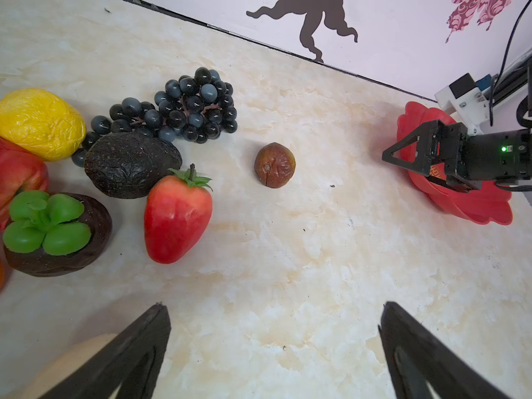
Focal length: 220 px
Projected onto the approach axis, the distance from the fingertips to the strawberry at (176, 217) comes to 0.101 m.
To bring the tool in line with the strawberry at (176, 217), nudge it left.
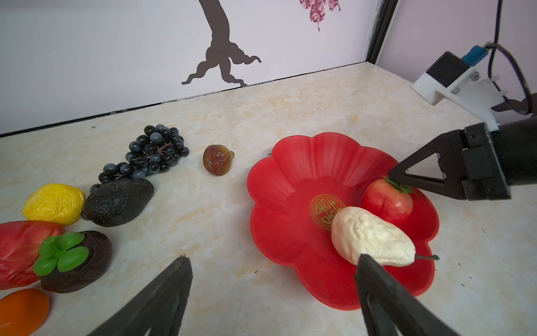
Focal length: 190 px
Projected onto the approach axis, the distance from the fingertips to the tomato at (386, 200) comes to 0.139 m.
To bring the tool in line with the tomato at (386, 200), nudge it right.
